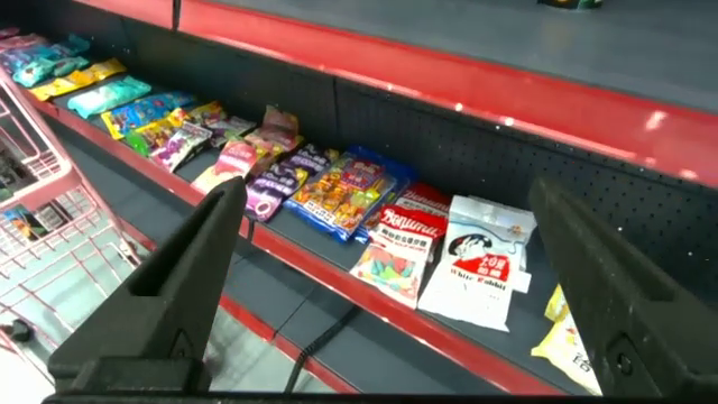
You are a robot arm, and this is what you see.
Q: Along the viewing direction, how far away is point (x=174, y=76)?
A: around 116.3 centimetres
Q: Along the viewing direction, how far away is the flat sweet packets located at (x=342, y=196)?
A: around 74.4 centimetres
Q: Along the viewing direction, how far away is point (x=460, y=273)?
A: around 61.0 centimetres
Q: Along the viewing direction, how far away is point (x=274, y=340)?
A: around 103.3 centimetres
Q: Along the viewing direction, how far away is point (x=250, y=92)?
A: around 99.6 centimetres
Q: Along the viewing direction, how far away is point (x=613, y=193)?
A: around 61.5 centimetres
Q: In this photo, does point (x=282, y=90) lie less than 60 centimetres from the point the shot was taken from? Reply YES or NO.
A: NO
